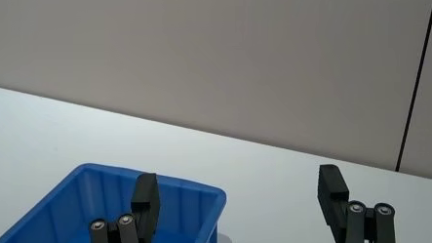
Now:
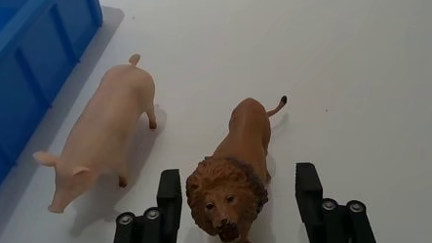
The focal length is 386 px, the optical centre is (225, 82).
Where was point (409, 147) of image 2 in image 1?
out of view
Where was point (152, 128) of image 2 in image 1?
out of view
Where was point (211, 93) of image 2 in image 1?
out of view
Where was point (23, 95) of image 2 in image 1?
out of view
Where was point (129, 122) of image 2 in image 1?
out of view
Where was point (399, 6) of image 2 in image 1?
out of view
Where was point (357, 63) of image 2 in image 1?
out of view
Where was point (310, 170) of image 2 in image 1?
on the gripper
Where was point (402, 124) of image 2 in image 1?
out of view
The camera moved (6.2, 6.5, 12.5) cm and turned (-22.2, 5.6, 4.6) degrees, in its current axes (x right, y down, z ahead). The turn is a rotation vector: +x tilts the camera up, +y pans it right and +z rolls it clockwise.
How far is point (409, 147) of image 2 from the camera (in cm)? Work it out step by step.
Match in image 1: out of view, so can't triangulate
Depth ≈ 24.0 cm
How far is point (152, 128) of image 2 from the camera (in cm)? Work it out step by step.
Match in image 1: out of view, so can't triangulate
Depth ≈ 25.3 cm
